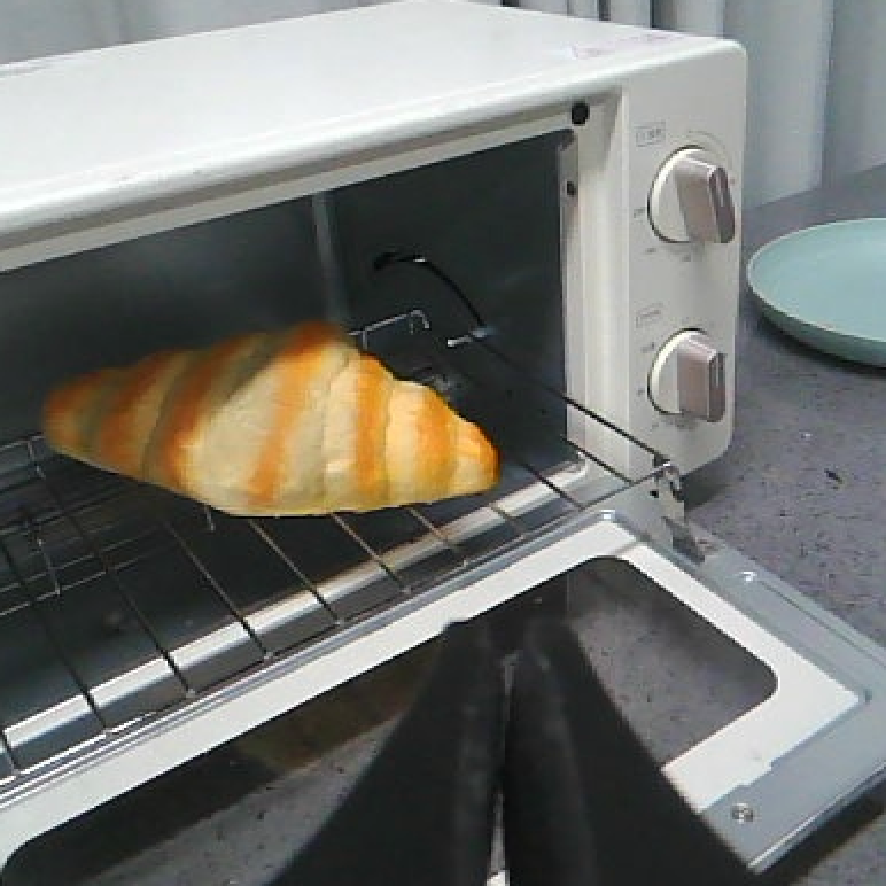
the bread measured length - 148 mm
lens-to-bread distance - 368 mm
